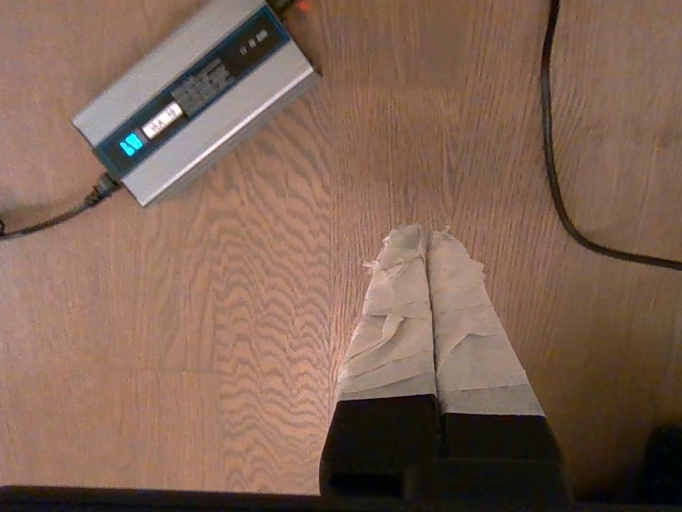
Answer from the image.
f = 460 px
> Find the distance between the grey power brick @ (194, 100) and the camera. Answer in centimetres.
~44.3 cm
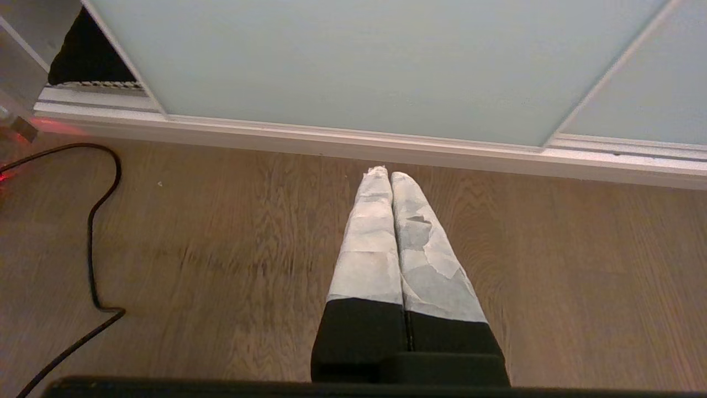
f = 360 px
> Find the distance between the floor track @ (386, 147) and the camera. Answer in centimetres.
~77.8 cm
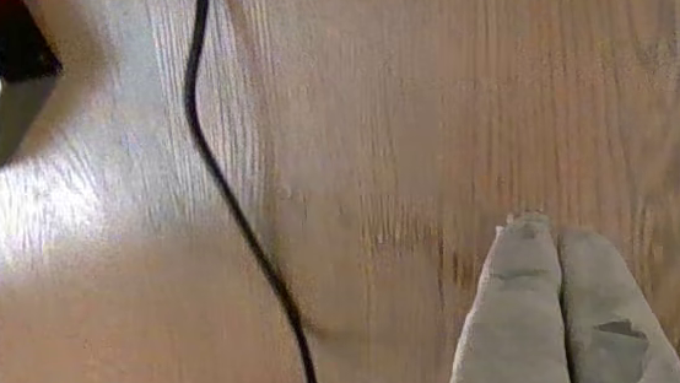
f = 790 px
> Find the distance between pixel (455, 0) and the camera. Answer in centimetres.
~42.2 cm
